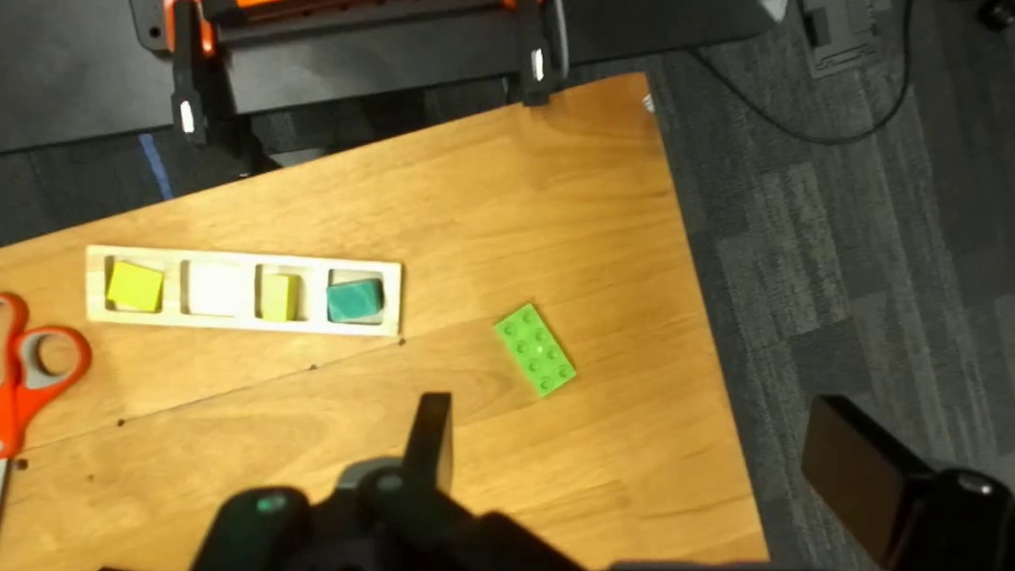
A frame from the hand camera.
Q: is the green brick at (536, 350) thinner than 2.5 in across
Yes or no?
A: Yes
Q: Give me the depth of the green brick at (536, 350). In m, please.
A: Roughly 0.482 m from the viewpoint.
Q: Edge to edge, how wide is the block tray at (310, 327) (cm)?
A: Somewhere near 5.4 cm.
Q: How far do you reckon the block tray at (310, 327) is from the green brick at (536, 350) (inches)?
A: Estimated: 6.4 in.
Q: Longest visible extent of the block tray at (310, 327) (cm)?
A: 21.6 cm, roughly.
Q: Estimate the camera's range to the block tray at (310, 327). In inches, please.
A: That's 18.7 in.
